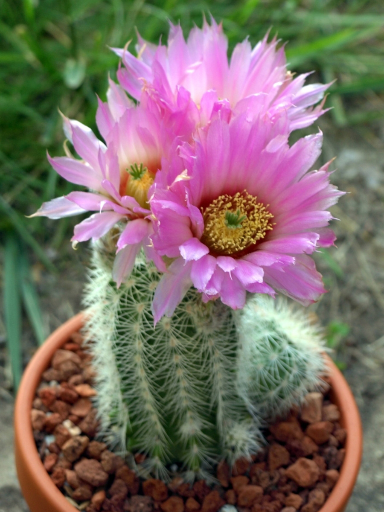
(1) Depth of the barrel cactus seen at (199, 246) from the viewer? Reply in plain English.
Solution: Approximately 9.9 in.
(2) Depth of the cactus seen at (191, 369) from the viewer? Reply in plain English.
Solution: Approximately 11.9 in.
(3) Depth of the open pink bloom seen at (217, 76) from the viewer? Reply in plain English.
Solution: Approximately 10.8 in.
